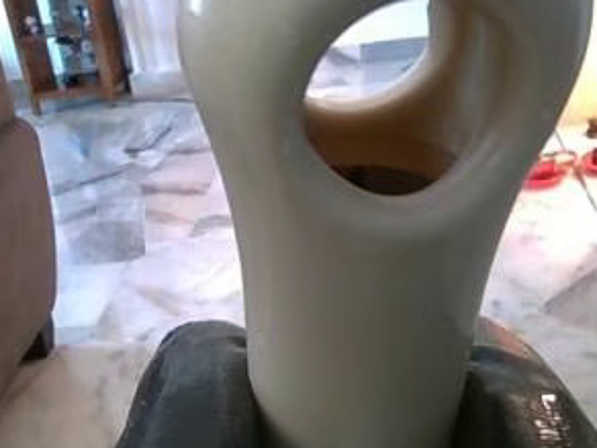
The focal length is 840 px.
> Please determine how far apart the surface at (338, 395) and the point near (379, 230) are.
0.7in
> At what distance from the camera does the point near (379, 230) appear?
2.5in
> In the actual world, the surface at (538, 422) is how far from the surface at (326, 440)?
0.7in
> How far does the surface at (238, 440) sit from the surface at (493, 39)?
1.5in
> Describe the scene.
A large, smooth whitish object with a round opening fills the middle of the view, with dark shiny shapes on either side of its base. Behind it is a pale marble-patterned floor, with a brown piece of furniture at the left edge and a wooden cabinet in the back. Some red items lie on the floor at the right.
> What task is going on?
The task isn't clear from this photo, which just shows a whitish object with a hole up close in a room with a marble-patterned floor.
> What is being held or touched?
A smooth whitish object with a round hole is between the dark shapes at the bottom, but it isn't clear whether it is being held or is part of the gripper.
